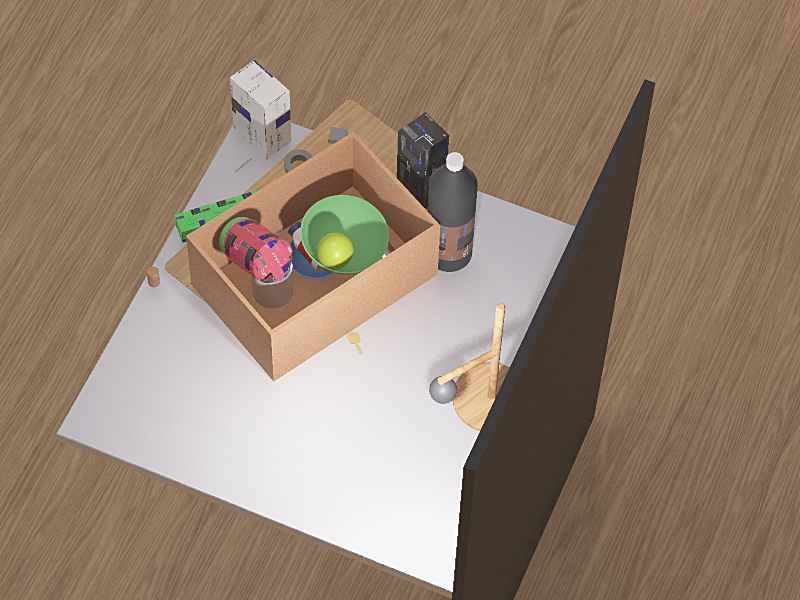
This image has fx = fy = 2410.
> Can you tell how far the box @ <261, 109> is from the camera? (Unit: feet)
14.8
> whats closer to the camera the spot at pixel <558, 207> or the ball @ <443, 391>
ball @ <443, 391>
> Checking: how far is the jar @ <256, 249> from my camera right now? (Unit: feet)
14.1
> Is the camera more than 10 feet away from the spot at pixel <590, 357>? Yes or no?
Yes
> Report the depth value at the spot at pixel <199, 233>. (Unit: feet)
14.3
